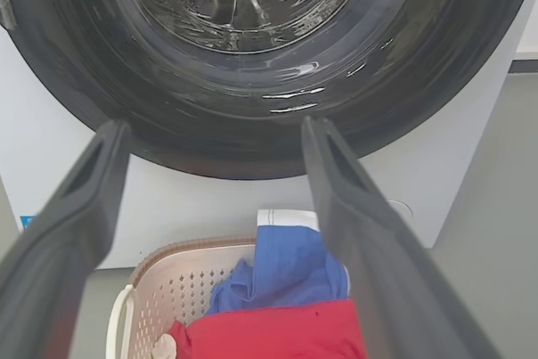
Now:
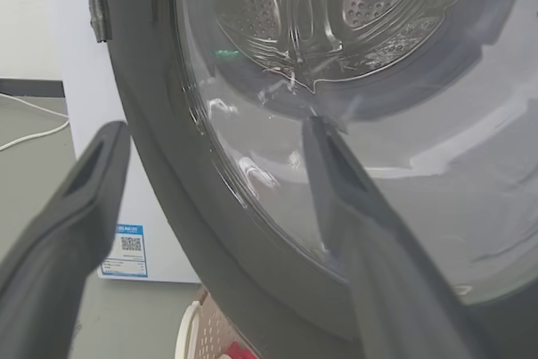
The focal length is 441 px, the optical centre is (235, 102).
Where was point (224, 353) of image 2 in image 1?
[166, 332]
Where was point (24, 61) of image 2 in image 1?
out of view
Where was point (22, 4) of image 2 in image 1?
out of view
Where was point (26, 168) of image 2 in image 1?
out of view
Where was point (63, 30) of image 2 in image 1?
out of view
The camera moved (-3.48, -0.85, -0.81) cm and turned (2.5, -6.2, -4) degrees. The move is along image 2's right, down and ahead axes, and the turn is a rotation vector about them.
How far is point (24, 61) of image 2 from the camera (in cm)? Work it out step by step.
Same point in image 1: out of view, so can't triangulate
Depth by eye ≈ 115.5 cm
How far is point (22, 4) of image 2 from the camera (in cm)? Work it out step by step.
Same point in image 1: out of view, so can't triangulate
Depth by eye ≈ 107.5 cm
